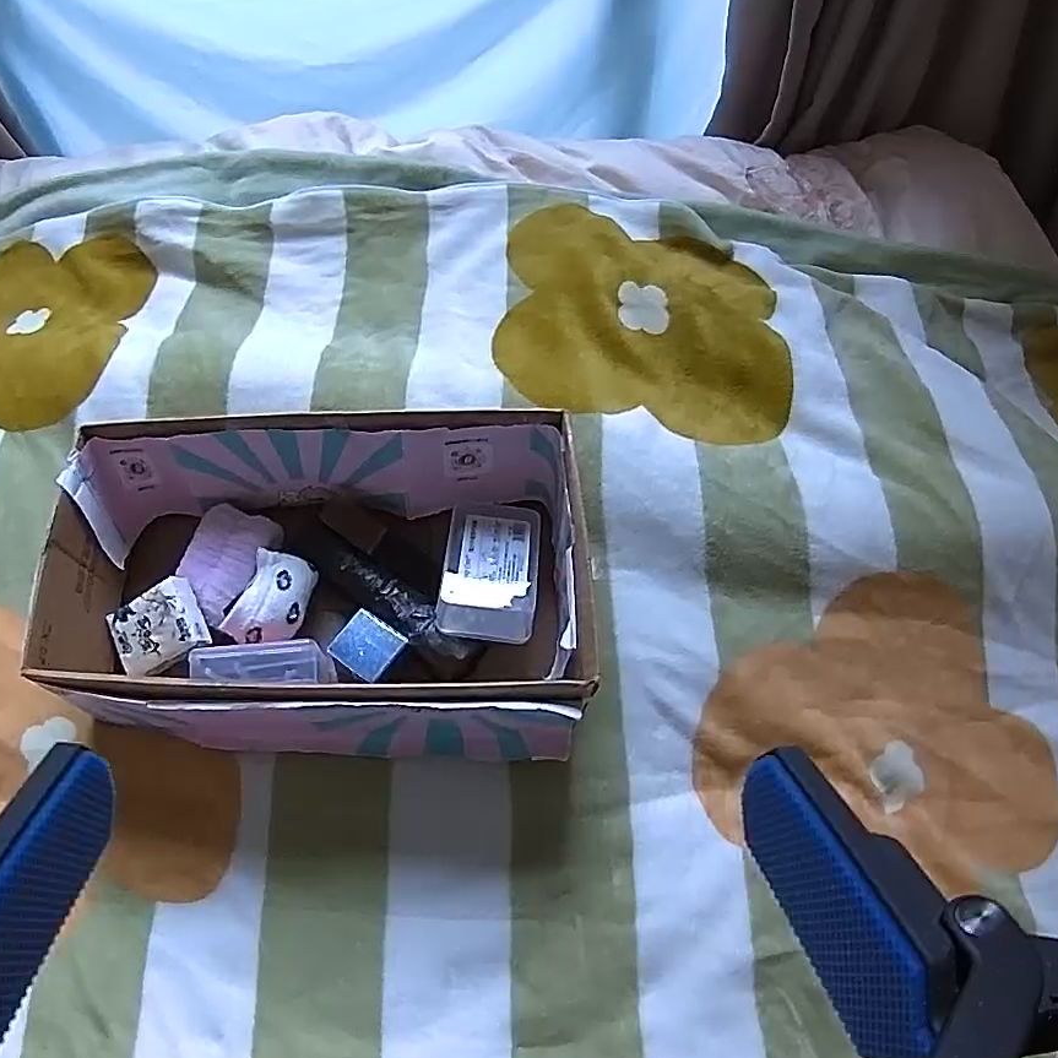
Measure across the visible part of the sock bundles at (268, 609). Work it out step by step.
Real size ≈ 6.1 cm
Opposite edges: (249, 643), (298, 557)
Size in the image = √((298 − 249)² + (643 − 557)²) = 99 px
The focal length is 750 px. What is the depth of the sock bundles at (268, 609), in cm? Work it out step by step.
Distance from the camera = focal length × real size ÷ size in the image = 750 × 6.1 ÷ 99 = 46.2 cm
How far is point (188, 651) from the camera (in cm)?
42.8
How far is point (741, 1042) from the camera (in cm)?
32.0
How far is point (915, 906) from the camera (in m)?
0.069
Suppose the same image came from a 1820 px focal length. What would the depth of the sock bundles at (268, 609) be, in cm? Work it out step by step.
Distance from the camera = focal length × real size ÷ size in the image = 1820 × 6.1 ÷ 99 = 112.1 cm
